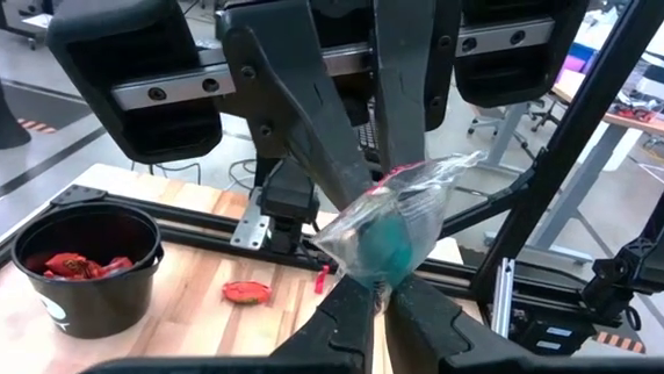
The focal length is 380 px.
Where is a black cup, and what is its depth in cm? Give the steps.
Pixel: (105, 231)
Opposite edges: (61, 208), (137, 320)
Apparent size = √((137 - 61)² + (320 - 208)²) = 135 px
Real size ≈ 16.8 cm
Depth = focal length · real size / apparent size = 380 · 16.8 / 135 = 47.3 cm
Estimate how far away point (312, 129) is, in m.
0.11
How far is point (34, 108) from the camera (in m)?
2.58
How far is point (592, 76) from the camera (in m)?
0.47
